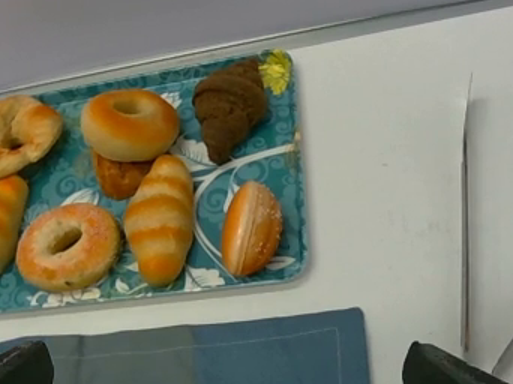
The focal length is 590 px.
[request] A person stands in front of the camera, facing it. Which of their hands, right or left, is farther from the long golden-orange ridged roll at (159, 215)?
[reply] left
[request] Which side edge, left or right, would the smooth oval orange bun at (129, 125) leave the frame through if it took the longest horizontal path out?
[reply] right
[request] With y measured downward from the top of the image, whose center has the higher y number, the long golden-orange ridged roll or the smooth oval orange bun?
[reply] the long golden-orange ridged roll
